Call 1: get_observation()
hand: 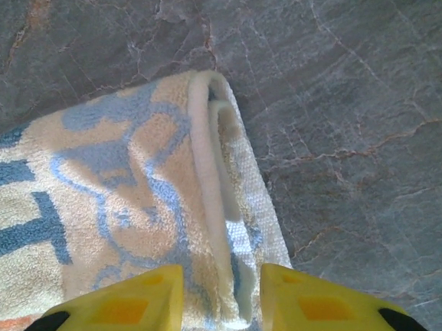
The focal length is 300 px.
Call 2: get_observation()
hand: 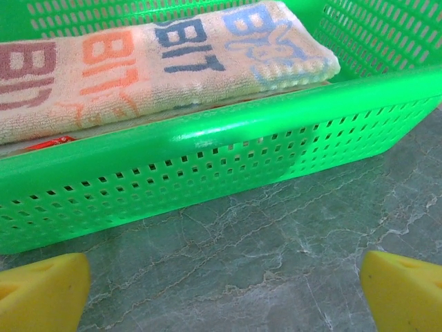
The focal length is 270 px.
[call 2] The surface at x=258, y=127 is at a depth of 3.8 inches.
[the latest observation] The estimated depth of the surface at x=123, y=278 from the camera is 6.2 inches.
